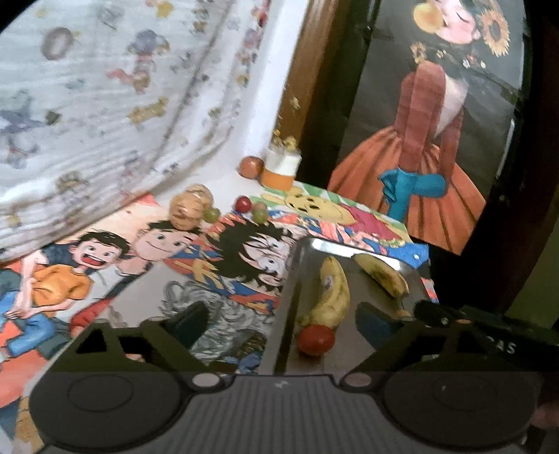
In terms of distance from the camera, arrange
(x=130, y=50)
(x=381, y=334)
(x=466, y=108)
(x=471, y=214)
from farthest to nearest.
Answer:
1. (x=471, y=214)
2. (x=466, y=108)
3. (x=130, y=50)
4. (x=381, y=334)

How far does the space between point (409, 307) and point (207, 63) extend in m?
0.521

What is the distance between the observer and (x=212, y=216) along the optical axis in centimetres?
40.4

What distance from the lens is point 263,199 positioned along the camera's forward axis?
566mm

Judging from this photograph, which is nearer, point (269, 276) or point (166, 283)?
point (166, 283)

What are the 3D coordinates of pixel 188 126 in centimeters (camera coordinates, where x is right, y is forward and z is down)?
(-16.4, 40.5, -20.2)

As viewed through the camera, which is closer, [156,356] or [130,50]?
[156,356]

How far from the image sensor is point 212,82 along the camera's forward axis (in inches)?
16.05

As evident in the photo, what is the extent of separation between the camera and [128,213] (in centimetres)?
34.4

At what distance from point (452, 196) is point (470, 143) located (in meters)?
0.219

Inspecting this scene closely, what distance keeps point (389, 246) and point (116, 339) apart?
18.10 inches

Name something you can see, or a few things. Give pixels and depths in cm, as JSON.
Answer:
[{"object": "metal tray", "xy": [300, 265], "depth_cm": 35.3}, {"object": "red round fruit", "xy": [315, 339], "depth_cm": 21.9}]

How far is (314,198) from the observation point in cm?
65.5

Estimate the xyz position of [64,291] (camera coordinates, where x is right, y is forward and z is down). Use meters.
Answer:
(-0.219, 0.189, 0.051)

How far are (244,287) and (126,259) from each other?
0.483 feet

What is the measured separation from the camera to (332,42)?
24.01 inches

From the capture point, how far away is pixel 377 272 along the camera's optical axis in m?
0.361

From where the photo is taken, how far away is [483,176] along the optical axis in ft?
2.400
